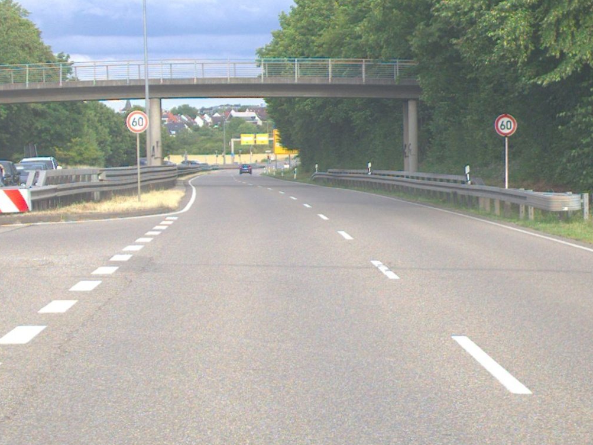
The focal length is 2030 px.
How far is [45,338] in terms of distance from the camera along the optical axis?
16515mm

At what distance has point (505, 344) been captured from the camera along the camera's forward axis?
16.3 meters

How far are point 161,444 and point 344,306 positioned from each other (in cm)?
963

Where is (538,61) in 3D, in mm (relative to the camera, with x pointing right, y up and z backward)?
(5698, 3754, -47591)

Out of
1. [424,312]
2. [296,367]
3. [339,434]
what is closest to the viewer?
[339,434]

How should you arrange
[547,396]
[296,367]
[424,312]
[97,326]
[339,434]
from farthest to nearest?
[424,312] > [97,326] > [296,367] > [547,396] > [339,434]

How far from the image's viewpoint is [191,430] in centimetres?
1112

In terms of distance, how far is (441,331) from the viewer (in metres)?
17.5

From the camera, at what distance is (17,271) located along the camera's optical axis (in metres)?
26.1

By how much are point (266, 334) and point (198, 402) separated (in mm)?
4608

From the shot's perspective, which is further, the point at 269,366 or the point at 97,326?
the point at 97,326

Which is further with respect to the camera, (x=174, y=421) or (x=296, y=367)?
(x=296, y=367)

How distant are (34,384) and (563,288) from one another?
418 inches

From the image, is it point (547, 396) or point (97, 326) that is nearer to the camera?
point (547, 396)

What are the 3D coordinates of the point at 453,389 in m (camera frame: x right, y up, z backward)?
(1.02, -1.07, -13.20)

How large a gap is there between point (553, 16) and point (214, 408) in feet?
121

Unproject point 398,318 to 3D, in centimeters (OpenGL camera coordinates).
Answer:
(94, -88, -1876)

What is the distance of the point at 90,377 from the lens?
1383 centimetres

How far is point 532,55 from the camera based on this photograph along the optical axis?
159 feet

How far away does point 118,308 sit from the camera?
1986cm

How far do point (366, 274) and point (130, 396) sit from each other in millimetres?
12992

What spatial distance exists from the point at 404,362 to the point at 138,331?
316 cm

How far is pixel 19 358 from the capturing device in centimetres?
1494
